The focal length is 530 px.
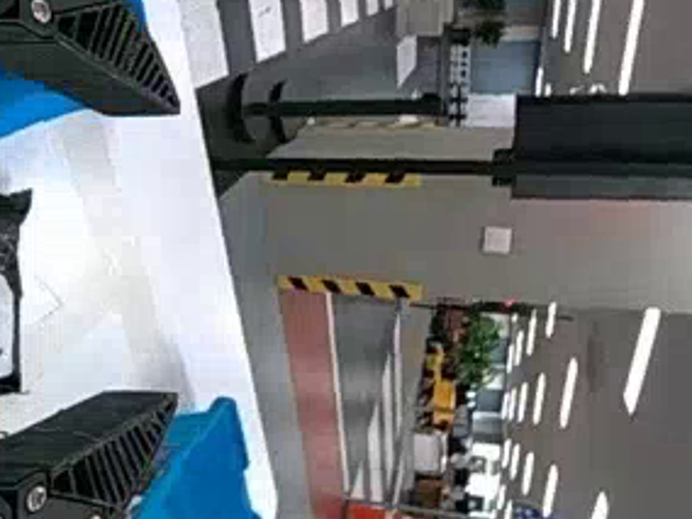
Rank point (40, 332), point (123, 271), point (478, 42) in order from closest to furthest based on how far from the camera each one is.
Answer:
point (40, 332)
point (123, 271)
point (478, 42)

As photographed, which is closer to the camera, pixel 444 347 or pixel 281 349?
pixel 281 349

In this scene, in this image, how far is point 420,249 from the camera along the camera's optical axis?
102.60 inches

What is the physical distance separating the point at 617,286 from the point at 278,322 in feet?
5.857

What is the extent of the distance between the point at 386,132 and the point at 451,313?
7167mm

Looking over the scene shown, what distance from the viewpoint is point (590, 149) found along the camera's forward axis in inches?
60.53

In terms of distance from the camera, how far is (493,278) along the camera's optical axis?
2.596 metres

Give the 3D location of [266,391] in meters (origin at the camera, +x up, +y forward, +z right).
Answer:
(-0.723, 2.922, -0.431)

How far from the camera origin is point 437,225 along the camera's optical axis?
2521 millimetres

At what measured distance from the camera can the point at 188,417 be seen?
531 mm

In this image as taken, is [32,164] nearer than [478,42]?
Yes

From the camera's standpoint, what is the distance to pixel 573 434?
6.033 metres

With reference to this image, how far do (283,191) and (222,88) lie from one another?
1.957 ft

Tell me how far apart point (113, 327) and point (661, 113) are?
1.590 m

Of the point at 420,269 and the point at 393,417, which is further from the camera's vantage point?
the point at 393,417

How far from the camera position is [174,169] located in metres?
0.559

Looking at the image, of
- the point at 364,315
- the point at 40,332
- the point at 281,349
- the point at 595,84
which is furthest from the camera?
the point at 595,84

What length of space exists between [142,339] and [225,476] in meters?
0.187

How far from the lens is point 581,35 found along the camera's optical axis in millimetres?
7579

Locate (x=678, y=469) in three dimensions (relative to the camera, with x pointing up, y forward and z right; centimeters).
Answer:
(-151.6, 369.8, 240.2)

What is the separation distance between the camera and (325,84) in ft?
11.821

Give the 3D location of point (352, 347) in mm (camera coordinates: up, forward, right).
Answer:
(-791, 4772, 60)

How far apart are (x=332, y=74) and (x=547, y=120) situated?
2.427m
